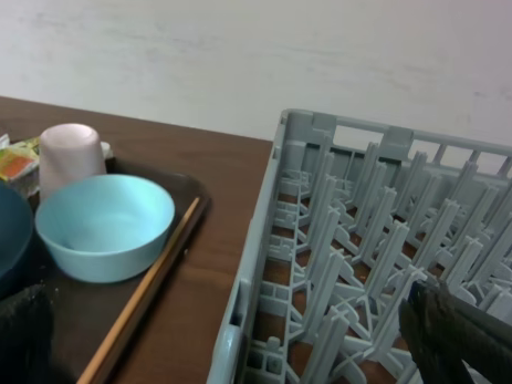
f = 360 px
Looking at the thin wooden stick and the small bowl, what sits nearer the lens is the thin wooden stick.
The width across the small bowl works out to 11.1 cm.
